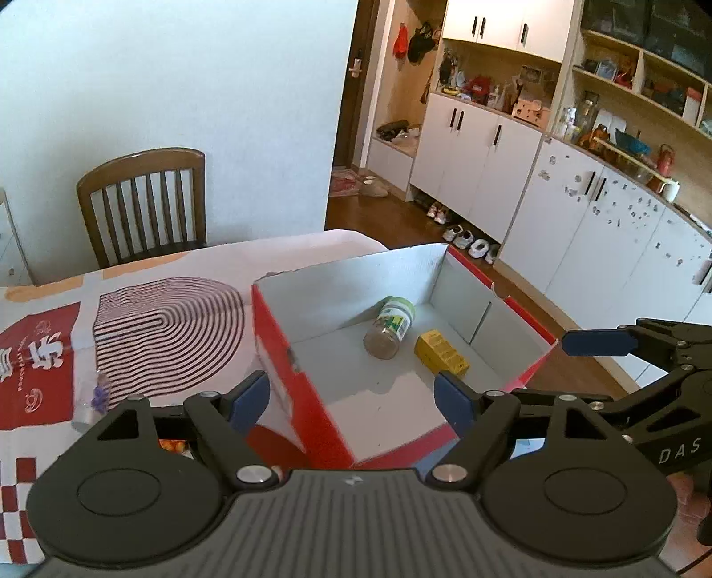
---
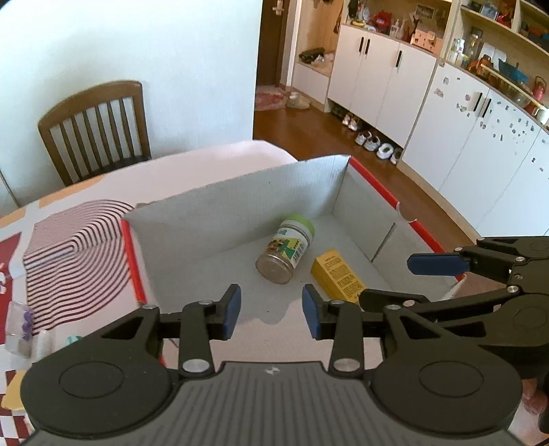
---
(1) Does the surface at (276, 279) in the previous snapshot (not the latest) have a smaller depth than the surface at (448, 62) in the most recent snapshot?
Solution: yes
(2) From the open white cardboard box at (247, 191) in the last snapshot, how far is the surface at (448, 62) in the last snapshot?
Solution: 180.1 centimeters
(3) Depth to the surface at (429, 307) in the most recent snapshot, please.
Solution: 9.9 centimeters
